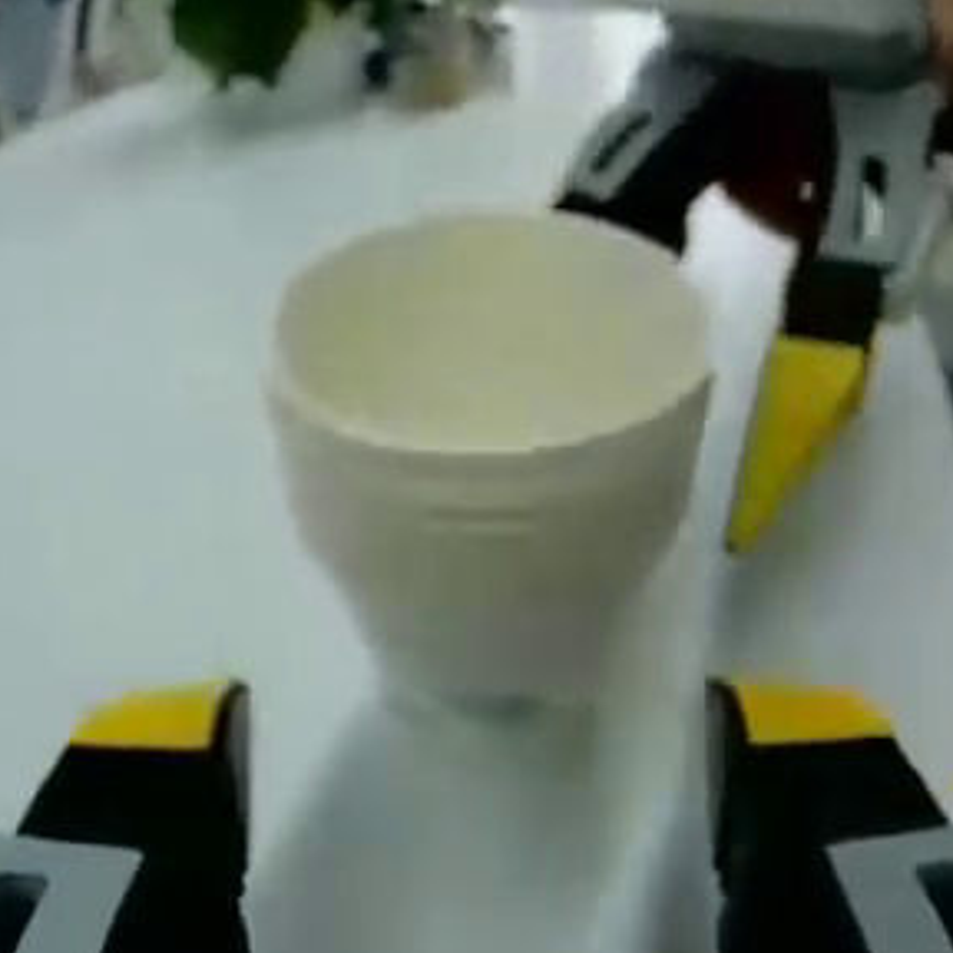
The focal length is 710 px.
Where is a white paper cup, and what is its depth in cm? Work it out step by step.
Pixel: (507, 325)
Edges: (489, 216), (489, 696)
Size in pixels = 696 − 216 = 480 px
True size ≈ 9.2 cm
Distance = focal length × true size / size in pixels = 710 × 9.2 / 480 = 13.6 cm
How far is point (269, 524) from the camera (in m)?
0.230
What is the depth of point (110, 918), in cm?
5.0
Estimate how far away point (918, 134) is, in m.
0.148
